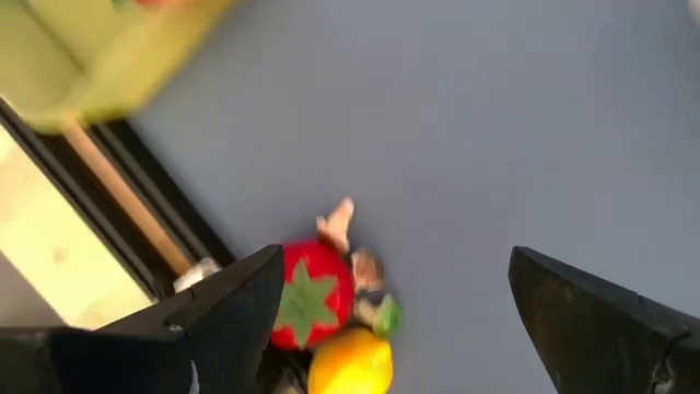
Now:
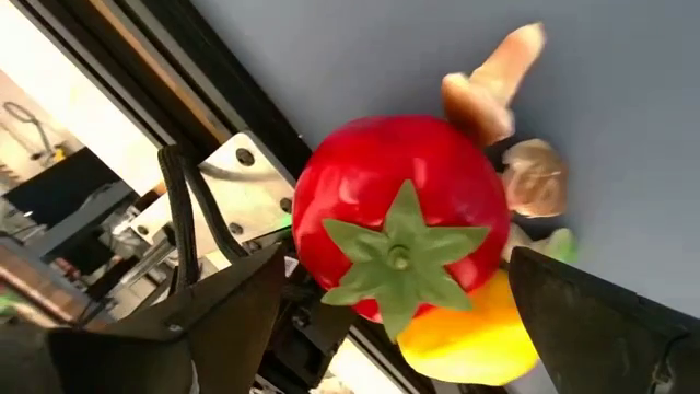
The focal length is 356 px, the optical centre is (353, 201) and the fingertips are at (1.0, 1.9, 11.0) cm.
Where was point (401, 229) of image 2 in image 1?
[301, 282]
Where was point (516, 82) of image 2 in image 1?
[346, 226]
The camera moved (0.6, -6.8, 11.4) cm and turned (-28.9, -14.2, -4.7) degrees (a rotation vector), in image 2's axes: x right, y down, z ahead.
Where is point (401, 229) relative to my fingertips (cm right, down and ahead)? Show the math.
Same point in image 1: (301, 282)
Lens distortion: small
With the camera's turn undone = (301, 282) rotated by (28.9, 14.2, 4.7) degrees = (393, 97)
Disparity in y = 97 − 229 = -132 px
Pixels from centre = 97 − 201 = -104 px
Depth = (focal length × move down − pixels from centre × move ahead) / disparity = (356 × (-6.8) − (-104) × 11.4) / (-132) = (-2420.8 − (-1185.6)) / (-132) = -1235.2 / (-132) = 9.4 cm
Right of the camera = (x − centre x) × depth / focal length = (401 − 353) × 9.4 / 356 = 1.3 cm
Down from the camera = (y − centre y) × depth / focal length = (229 − 201) × 9.4 / 356 = 0.7 cm
From the fingertips = (right, down, depth) − fingertips = (1.3, 0.7, 9.4) − (1.0, 1.9, 11.0) = (0.3, -1.2, -1.6) cm
Between the fingers? maybe
